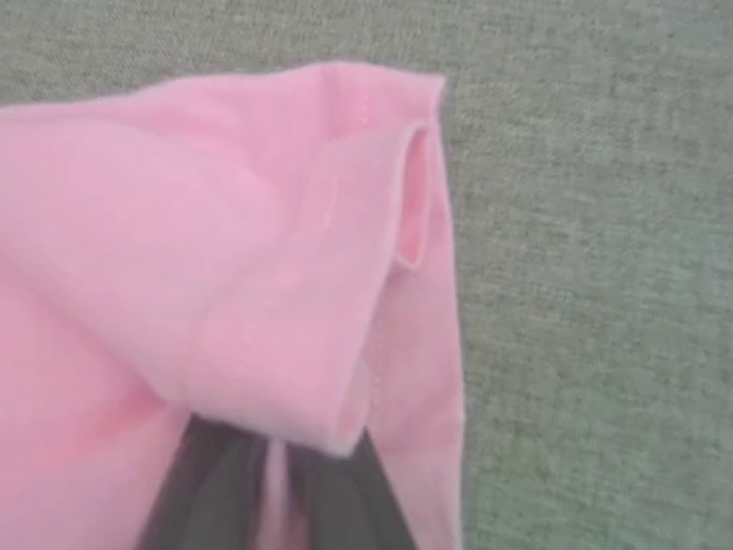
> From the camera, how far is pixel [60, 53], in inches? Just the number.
4.6
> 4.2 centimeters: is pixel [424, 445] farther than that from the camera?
yes
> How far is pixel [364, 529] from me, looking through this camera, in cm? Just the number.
6.8
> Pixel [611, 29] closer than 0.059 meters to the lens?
no
